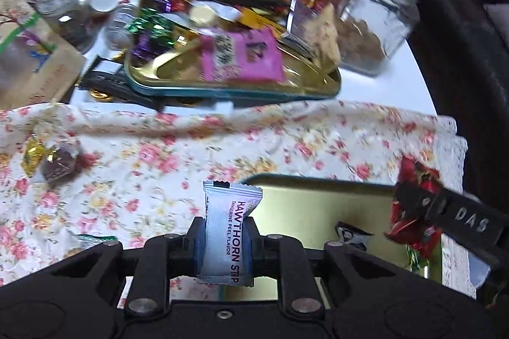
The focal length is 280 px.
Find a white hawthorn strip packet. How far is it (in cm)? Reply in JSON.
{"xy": [229, 233], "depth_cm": 12.9}
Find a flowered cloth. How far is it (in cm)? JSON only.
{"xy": [148, 162], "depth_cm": 33.7}
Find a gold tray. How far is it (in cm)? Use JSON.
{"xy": [315, 210], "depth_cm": 32.6}
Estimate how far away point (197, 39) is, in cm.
33.2
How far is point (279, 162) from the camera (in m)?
0.35
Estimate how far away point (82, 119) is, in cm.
31.0
